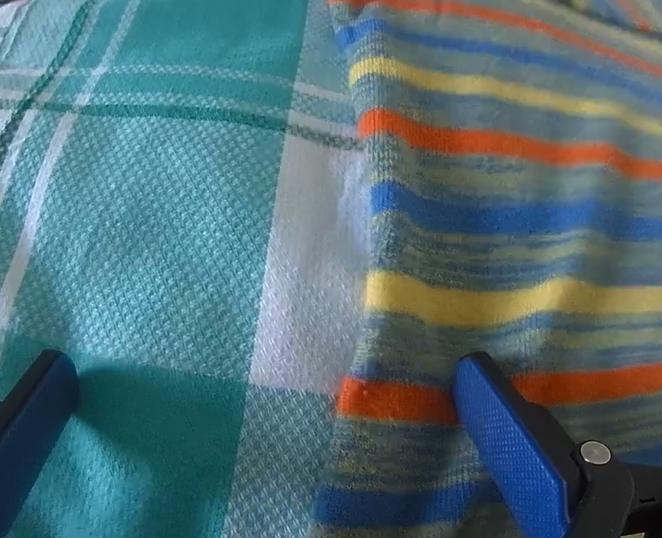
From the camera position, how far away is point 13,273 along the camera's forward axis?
0.340ft

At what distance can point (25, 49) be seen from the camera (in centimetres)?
13.6

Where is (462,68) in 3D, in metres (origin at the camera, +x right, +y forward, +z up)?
(0.051, 0.154, 0.073)

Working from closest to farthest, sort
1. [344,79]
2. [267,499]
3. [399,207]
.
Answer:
1. [267,499]
2. [399,207]
3. [344,79]

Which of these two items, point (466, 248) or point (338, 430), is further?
point (466, 248)

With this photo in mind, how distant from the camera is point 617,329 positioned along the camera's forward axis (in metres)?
0.121

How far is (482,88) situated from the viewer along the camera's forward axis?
0.150m

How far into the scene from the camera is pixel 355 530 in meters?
0.093

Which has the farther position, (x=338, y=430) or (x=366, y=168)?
(x=366, y=168)

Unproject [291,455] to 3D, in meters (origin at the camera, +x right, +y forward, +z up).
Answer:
(-0.008, 0.101, -0.044)

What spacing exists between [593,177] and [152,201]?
0.478 feet

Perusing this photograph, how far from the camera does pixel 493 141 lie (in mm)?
140

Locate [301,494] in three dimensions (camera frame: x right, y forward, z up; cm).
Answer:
(-0.5, 9.8, -5.3)

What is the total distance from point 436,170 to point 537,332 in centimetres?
5.5

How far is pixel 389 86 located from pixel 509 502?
125 millimetres

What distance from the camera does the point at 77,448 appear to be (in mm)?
93

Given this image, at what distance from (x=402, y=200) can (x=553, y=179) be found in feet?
0.191

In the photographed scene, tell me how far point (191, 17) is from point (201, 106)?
53 millimetres

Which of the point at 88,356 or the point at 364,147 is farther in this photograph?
the point at 364,147

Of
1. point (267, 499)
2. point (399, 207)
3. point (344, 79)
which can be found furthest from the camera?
point (344, 79)

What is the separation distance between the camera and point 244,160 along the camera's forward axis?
12.8 cm

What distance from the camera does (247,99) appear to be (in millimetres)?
138

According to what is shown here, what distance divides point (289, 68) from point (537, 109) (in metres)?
0.094
